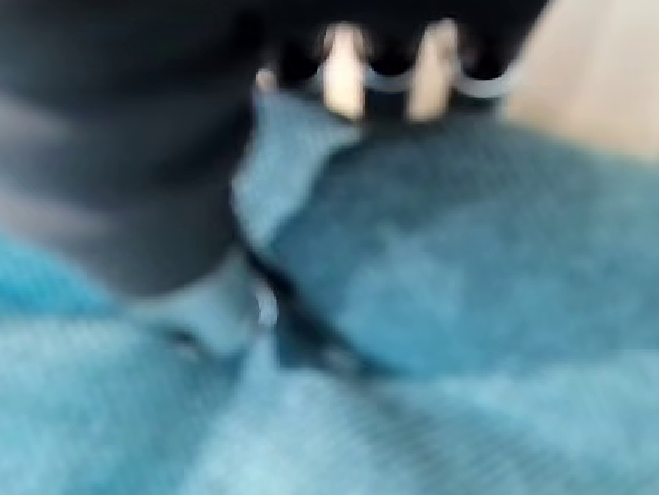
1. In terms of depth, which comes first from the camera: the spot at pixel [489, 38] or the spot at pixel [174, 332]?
spot at pixel [489, 38]
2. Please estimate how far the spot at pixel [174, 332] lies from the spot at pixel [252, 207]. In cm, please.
3.6
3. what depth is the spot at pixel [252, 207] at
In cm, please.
12.0
